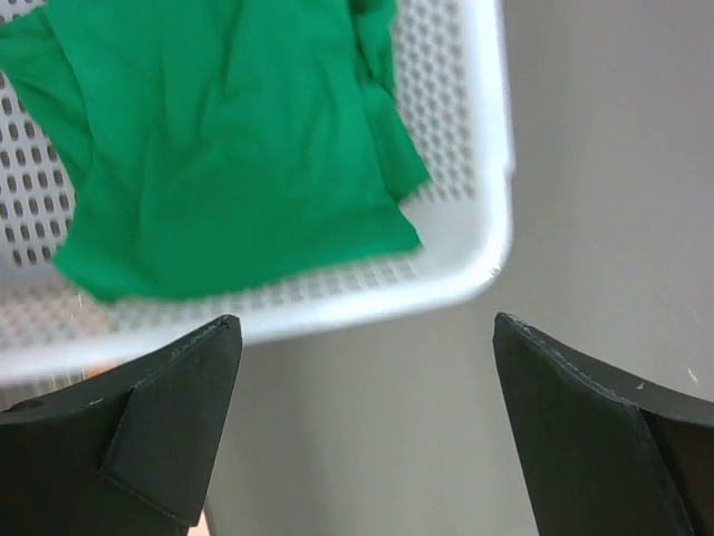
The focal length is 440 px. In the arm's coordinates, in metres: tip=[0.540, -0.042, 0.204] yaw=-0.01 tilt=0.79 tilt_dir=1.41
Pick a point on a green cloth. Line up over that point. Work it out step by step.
Green cloth: at (229, 134)
Going straight down, the gripper lands at: (345, 293)
Gap right in the picture ~ -0.065 m
Gap up in the picture ~ 0.091 m
Picture right, in the arm's axes = (cos(yaw), sin(yaw)) = (cos(-0.01), sin(-0.01)) = (1.000, -0.010)
Picture up, in the arm's axes = (-sin(yaw), cos(yaw)) = (0.010, 1.000)
Move = gap right * picture right + gap up * picture up = -0.065 * (1.000, -0.010) + 0.091 * (0.010, 1.000) = (-0.064, 0.092) m
New position = tip + move = (0.540, -0.042) + (-0.064, 0.092) = (0.476, 0.050) m
Distance to move = sqrt((-0.064)**2 + 0.092**2) = 0.112 m
Already lined up (within 0.02 m)? 0.112 >= 0.02, so no
